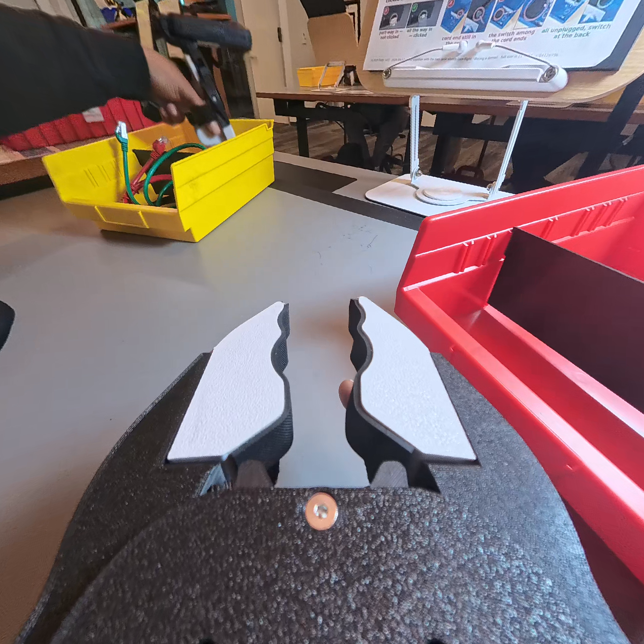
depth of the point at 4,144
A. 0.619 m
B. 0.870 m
A
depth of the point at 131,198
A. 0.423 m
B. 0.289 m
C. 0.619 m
A
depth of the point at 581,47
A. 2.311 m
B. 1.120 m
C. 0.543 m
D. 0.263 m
D
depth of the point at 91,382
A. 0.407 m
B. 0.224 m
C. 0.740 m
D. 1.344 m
B
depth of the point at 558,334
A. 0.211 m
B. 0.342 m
A
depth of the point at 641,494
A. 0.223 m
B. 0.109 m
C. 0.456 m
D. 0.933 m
B
